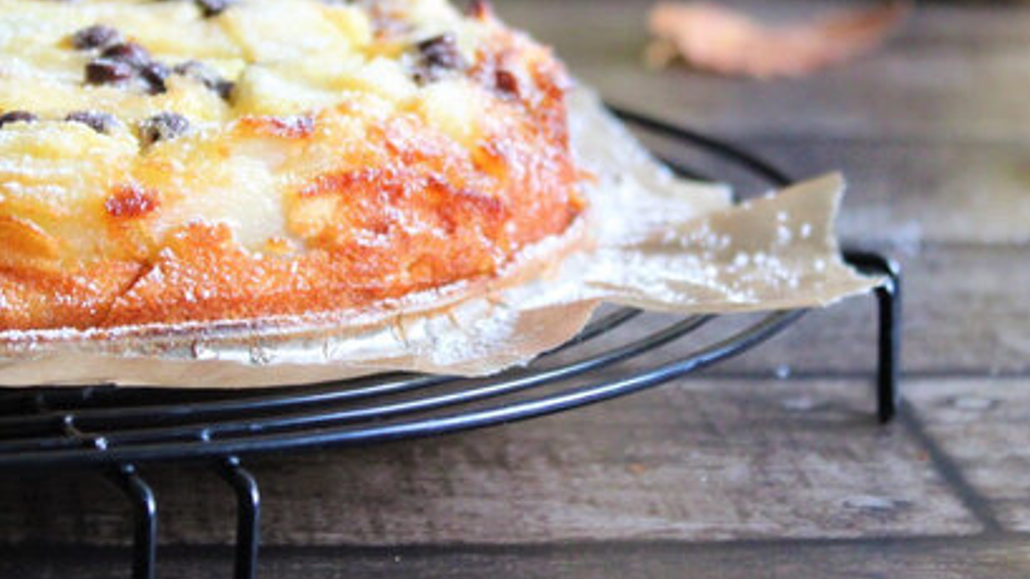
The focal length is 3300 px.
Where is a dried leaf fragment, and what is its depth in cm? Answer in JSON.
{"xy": [764, 41], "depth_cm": 74.9}
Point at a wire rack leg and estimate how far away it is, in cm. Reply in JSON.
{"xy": [152, 570], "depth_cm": 42.7}
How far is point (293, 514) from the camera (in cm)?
47.1
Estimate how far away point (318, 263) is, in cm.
47.4
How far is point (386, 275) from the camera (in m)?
0.479
